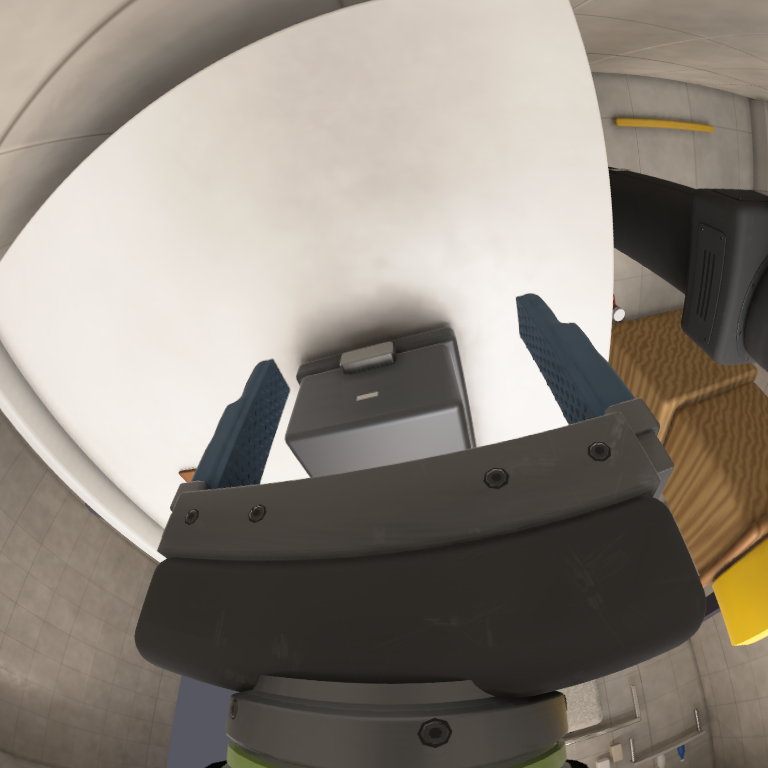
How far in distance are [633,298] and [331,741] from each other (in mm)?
1518

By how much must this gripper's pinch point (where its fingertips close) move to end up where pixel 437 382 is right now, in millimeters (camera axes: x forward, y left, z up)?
(60, -28, -16)

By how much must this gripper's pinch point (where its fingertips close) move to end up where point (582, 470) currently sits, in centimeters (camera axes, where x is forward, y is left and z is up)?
(-9.8, -3.1, -3.3)

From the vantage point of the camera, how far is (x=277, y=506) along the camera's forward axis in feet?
0.230

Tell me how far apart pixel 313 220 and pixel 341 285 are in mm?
53

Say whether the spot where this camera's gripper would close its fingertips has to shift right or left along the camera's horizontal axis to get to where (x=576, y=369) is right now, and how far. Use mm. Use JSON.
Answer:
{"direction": "right", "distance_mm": 53}

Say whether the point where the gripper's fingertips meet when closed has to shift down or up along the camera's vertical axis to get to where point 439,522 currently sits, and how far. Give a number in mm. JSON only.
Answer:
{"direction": "down", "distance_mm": 41}

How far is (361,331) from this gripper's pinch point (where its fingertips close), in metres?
0.124

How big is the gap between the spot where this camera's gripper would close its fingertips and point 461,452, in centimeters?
9.2

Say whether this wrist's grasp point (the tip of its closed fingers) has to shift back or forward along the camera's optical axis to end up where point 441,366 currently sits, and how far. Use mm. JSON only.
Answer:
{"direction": "forward", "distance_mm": 71}

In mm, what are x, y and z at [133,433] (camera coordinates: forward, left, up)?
(357, 311, -61)

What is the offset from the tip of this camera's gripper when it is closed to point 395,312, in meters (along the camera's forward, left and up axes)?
(0.109, -0.004, 0.037)

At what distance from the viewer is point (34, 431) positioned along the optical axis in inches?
12.19

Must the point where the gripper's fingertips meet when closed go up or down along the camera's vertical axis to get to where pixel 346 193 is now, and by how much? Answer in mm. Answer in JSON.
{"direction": "up", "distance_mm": 109}

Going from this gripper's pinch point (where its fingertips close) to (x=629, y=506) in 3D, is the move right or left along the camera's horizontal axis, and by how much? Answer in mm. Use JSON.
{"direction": "right", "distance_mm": 36}

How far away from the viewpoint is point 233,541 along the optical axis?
0.214ft

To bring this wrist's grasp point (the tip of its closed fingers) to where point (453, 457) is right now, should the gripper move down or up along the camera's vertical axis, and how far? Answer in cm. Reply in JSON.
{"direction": "down", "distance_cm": 3.2}

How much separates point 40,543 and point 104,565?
28.82 inches

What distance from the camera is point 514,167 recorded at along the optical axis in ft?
0.631

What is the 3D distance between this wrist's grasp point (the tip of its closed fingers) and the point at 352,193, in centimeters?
12.4
